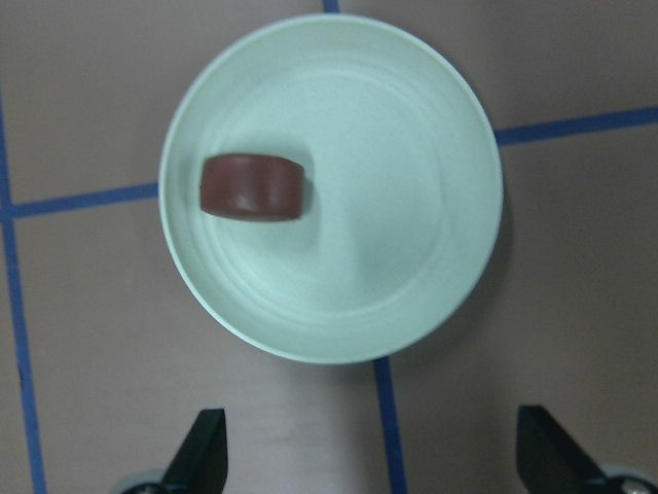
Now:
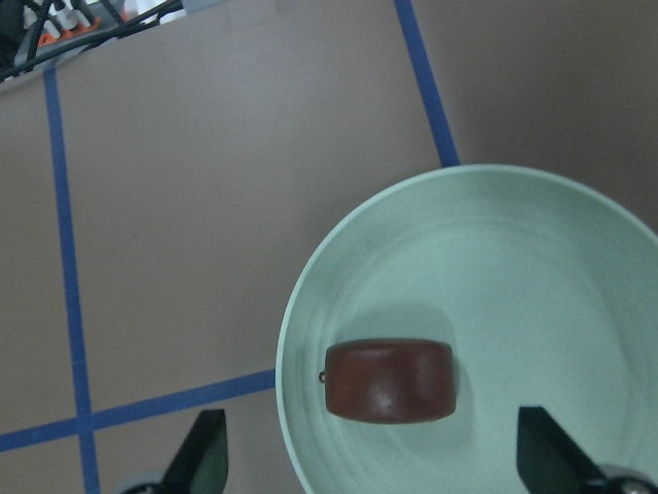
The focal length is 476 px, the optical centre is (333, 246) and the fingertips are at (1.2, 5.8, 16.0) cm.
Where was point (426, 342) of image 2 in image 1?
[282, 159]
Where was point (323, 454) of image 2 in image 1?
[197, 245]
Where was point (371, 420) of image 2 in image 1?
[232, 215]
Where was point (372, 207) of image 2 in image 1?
[254, 43]
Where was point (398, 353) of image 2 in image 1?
[255, 161]
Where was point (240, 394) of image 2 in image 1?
[138, 199]
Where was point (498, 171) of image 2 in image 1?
[360, 23]
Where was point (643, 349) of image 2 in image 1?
[454, 187]
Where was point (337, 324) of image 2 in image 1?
[219, 145]
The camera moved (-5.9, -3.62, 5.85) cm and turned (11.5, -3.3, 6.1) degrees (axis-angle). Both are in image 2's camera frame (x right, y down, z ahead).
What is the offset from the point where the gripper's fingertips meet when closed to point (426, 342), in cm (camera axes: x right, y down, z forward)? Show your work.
Match in image 1: (282, 159)
Lens distortion: small
Corrected for the turn = (282, 159) rotated by (-11.5, 3.3, -6.1) degrees = (306, 260)
Parallax in x = 306 - 426 = -120 px
Pixels from centre = 306 - 333 = -27 px
Depth = (focal length * move right - pixels from centre * move ahead) / parallax = (476 * (-5.9) - (-27) * 5.85) / (-120) = (-2808.4 - (-157.95)) / (-120) = -2650.45 / (-120) = 22.1 cm
Right of the camera = (x - centre x) * depth / focal length = (426 - 333) * 22.1 / 476 = 4.3 cm
Down from the camera = (y - centre y) * depth / focal length = (342 - 246) * 22.1 / 476 = 4.5 cm
From the fingertips = (right, down, depth) - fingertips = (4.3, 4.5, 22.1) - (1.2, 5.8, 16.0) = (3.1, -1.3, 6.1) cm
Between the fingers? no
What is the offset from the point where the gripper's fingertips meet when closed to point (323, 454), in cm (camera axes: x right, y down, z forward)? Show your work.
Match in image 1: (197, 245)
Lens distortion: small
Corrected for the turn = (197, 245) rotated by (-11.5, 3.3, -6.1) degrees = (229, 354)
Parallax in y = 354 - 454 = -100 px
Pixels from centre = 354 - 246 = 108 px
Depth = (focal length * move down - pixels from centre * move ahead) / parallax = (476 * (-3.62) - 108 * 5.85) / (-100) = (-1723.12 - 631.8) / (-100) = -2354.92 / (-100) = 23.5 cm
Right of the camera = (x - centre x) * depth / focal length = (323 - 333) * 23.5 / 476 = -0.5 cm
Down from the camera = (y - centre y) * depth / focal length = (454 - 246) * 23.5 / 476 = 10.3 cm
From the fingertips = (right, down, depth) - fingertips = (-0.5, 10.3, 23.5) - (1.2, 5.8, 16.0) = (-1.7, 4.5, 7.5) cm
Between the fingers? no
